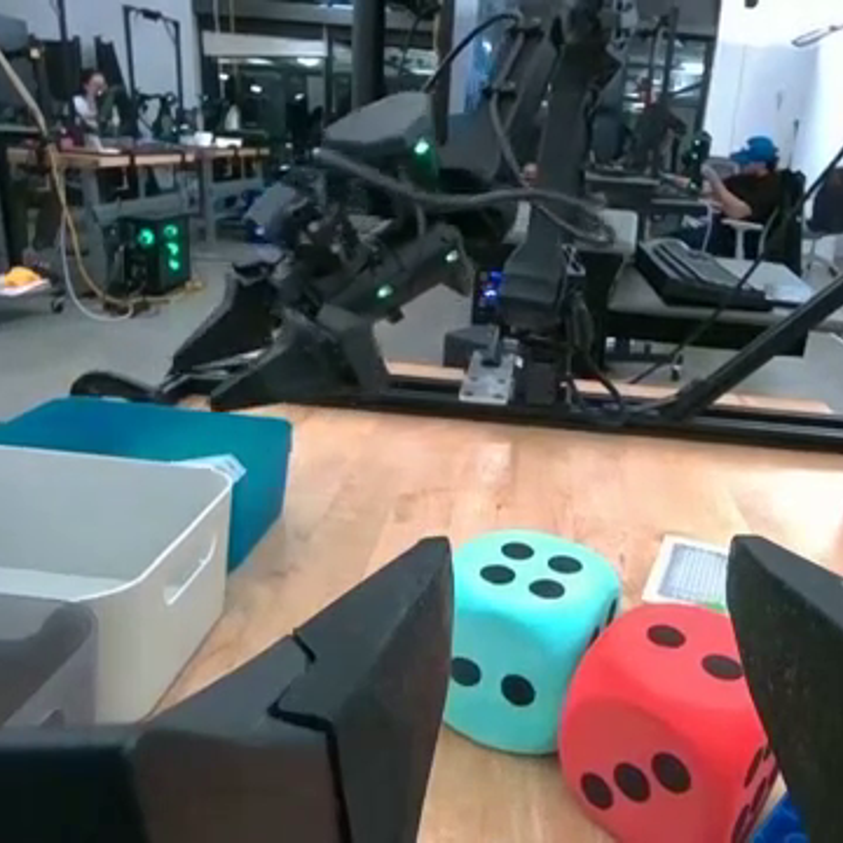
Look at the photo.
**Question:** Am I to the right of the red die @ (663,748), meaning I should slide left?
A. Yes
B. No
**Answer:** B

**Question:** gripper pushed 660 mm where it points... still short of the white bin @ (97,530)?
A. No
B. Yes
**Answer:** A

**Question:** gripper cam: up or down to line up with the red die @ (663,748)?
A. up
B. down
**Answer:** B

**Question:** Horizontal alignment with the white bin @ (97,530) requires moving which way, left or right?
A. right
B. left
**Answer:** B

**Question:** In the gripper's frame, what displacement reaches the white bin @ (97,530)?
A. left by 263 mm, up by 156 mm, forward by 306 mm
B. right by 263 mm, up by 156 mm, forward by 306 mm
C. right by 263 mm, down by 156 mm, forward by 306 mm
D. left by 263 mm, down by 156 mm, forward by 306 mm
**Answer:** D

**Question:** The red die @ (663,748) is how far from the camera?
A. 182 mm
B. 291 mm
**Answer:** B

